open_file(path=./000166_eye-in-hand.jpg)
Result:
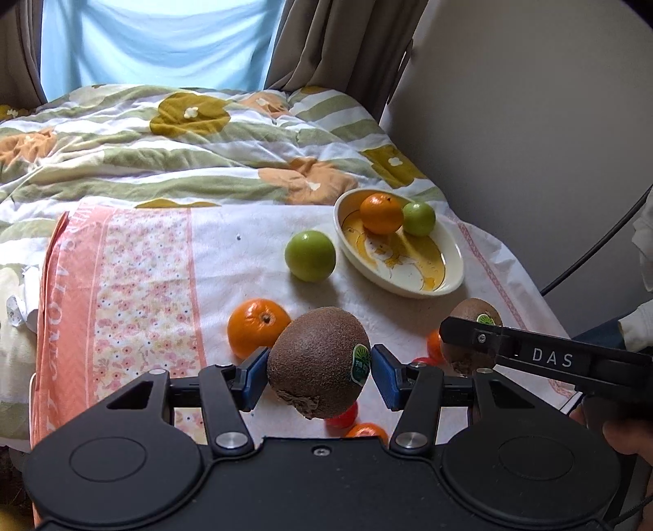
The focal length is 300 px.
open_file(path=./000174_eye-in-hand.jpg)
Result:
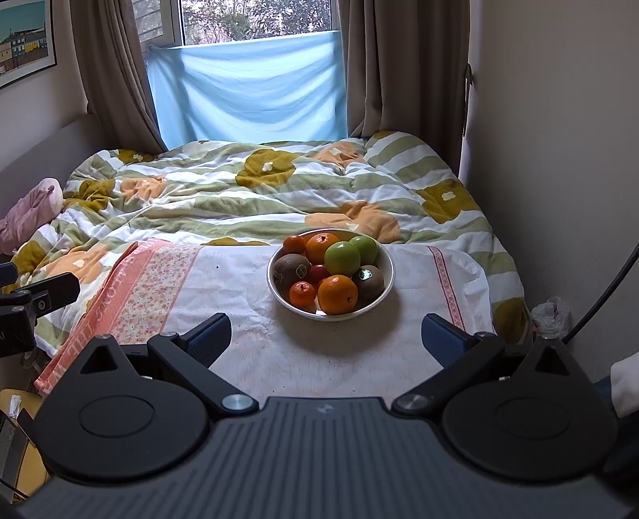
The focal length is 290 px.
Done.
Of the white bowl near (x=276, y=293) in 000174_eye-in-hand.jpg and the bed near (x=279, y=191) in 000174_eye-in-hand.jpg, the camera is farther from the bed.
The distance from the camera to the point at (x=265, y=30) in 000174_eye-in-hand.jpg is 1.301 m.
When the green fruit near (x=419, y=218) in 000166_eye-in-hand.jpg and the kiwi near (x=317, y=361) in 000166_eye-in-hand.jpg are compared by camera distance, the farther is the green fruit.
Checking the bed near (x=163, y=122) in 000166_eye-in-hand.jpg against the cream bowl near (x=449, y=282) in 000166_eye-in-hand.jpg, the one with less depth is the cream bowl.
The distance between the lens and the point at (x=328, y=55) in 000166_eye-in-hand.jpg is 0.994 m.
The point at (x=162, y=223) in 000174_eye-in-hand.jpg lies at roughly 0.990 m from the camera.
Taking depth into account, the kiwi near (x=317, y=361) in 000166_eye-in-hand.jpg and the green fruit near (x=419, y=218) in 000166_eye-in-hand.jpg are 0.356 m apart.
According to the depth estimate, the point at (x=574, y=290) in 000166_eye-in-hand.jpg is 0.690 m from the camera.
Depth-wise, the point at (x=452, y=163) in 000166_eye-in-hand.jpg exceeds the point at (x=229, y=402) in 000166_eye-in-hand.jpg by 1.012 m.
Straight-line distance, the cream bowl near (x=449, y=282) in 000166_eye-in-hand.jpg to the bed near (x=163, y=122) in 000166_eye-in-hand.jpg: 0.908 m.
